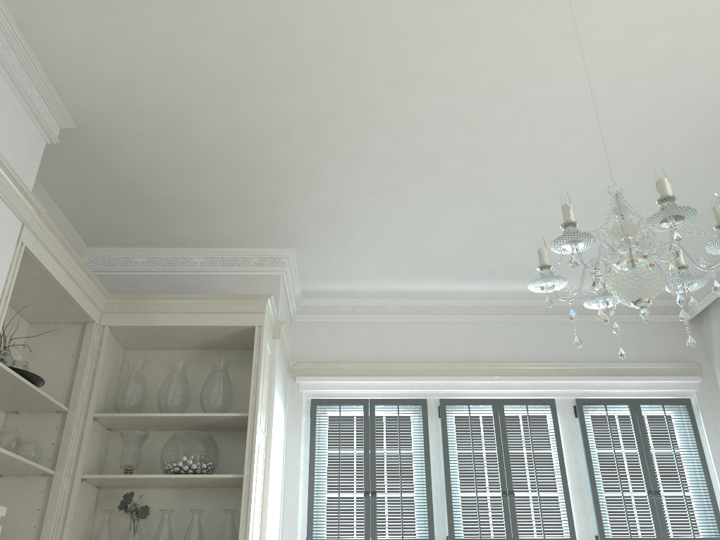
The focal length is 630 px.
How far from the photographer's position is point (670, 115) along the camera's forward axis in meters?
3.13

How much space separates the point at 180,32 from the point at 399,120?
43.6 inches

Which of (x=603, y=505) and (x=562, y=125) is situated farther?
(x=603, y=505)

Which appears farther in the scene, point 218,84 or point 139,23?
point 218,84

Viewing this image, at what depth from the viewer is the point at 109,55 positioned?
2.76 m

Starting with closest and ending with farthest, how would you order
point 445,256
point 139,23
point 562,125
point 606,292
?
point 606,292 < point 139,23 < point 562,125 < point 445,256

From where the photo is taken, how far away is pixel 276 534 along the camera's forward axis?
394 centimetres

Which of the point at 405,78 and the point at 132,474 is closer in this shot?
the point at 405,78

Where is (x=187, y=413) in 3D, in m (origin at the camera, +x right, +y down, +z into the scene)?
(-0.95, 0.79, 3.45)

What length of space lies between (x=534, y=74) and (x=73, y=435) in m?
2.96

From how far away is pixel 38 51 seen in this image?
2743mm

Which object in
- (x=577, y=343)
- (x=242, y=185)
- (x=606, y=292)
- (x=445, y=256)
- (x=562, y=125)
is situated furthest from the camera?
(x=445, y=256)

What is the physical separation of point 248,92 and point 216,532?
7.79 ft

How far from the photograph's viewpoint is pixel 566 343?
4.91m

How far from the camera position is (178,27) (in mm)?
2632

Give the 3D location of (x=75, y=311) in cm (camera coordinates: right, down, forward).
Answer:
(-158, 23, 346)

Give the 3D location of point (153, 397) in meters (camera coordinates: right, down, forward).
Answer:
(-1.27, 0.78, 3.83)

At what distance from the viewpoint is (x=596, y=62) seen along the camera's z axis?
281 centimetres

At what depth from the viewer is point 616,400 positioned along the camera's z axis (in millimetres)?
4673

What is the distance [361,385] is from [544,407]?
1.39 m

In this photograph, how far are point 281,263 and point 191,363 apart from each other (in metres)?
0.89

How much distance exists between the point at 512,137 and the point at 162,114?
1783 mm

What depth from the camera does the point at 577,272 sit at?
4607mm
